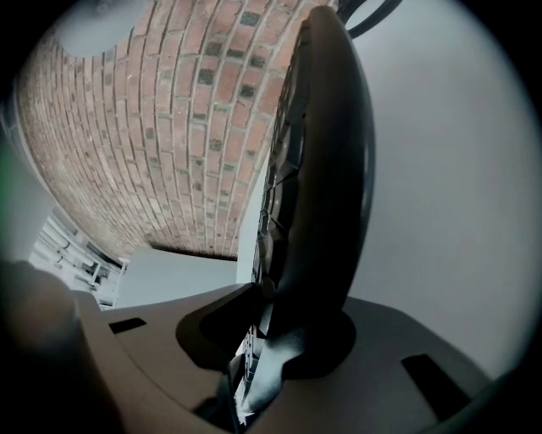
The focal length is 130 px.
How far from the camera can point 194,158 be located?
15.81 inches

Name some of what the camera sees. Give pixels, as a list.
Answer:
- keyboard (326, 169)

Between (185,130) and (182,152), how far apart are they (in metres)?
0.080

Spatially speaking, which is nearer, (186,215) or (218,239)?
(186,215)

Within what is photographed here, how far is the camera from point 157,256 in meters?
0.766

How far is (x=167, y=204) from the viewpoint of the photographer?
0.556 meters

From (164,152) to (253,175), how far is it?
35.2 centimetres

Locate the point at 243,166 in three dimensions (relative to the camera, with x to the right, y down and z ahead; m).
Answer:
(-0.092, -0.193, 0.452)

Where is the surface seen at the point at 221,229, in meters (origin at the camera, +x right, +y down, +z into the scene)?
(-0.283, 0.065, 0.750)

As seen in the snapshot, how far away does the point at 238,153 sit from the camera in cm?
41.1

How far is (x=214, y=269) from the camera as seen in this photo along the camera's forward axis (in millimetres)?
884

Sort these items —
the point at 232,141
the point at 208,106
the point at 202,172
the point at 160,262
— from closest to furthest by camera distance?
1. the point at 208,106
2. the point at 232,141
3. the point at 202,172
4. the point at 160,262

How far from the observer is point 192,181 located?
1.569 feet

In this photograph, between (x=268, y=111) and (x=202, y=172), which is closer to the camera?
(x=268, y=111)

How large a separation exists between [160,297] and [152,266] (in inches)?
9.21

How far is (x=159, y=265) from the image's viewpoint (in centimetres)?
73.5

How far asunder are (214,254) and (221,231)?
1.242 feet
